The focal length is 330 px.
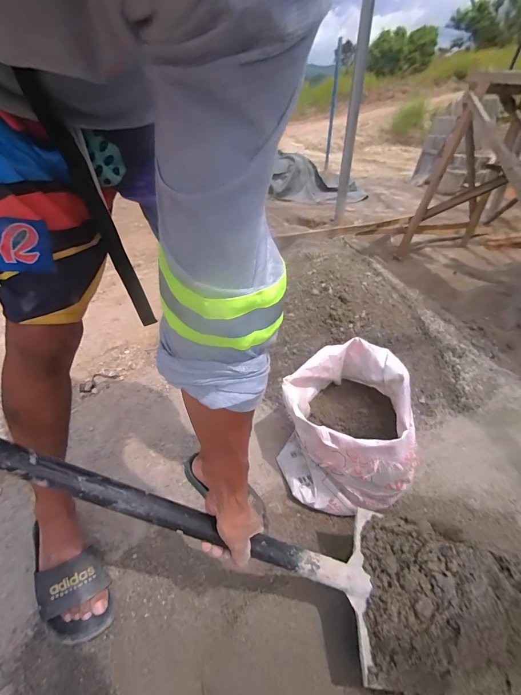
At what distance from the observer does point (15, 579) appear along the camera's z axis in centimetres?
59.4

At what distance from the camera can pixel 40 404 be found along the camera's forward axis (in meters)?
0.438

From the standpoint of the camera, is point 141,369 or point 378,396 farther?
point 141,369

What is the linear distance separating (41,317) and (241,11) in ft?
1.252

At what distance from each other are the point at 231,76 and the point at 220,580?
0.763 meters

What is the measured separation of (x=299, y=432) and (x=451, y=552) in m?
0.357

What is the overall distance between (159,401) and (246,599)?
569mm

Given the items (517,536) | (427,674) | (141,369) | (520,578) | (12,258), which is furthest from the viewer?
(141,369)

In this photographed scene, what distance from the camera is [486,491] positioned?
2.875 feet

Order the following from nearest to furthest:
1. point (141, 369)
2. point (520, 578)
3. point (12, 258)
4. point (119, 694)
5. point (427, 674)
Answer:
1. point (12, 258)
2. point (427, 674)
3. point (119, 694)
4. point (520, 578)
5. point (141, 369)

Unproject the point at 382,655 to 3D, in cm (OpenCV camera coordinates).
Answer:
(18.1, 45.8, 48.5)

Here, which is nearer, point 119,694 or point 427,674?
point 427,674

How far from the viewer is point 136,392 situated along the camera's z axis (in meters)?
1.059

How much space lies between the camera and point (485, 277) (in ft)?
7.909

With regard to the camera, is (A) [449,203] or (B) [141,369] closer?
(B) [141,369]

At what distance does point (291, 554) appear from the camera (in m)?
0.489

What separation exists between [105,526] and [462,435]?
1030 millimetres

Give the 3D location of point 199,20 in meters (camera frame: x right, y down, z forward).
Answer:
(-0.024, -0.127, 0.127)

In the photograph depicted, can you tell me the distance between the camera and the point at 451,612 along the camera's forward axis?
0.473 m

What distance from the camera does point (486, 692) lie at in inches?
18.50

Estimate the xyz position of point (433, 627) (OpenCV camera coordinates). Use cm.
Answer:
(25.0, 40.4, 47.1)

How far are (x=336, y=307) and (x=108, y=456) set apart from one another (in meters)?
0.891

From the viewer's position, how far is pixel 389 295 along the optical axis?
1353 mm
